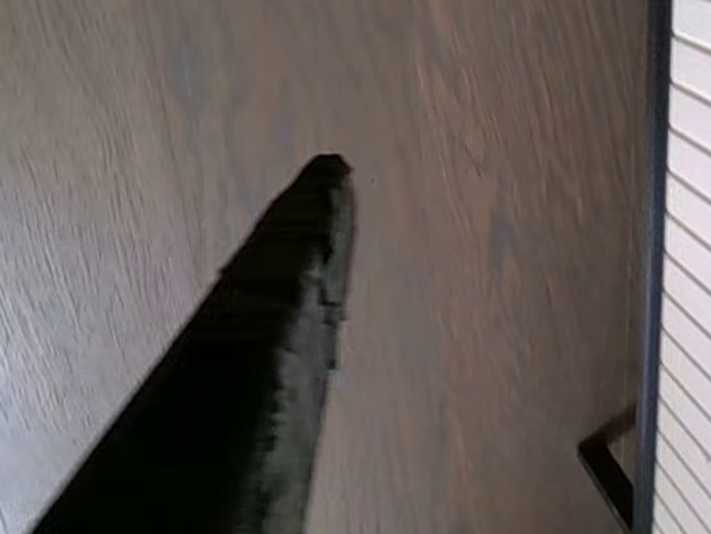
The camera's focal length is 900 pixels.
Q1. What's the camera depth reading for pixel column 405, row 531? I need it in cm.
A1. 61.9 cm

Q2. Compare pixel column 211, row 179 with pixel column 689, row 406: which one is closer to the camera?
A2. pixel column 689, row 406

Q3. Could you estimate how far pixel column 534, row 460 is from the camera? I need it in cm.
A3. 61.3 cm

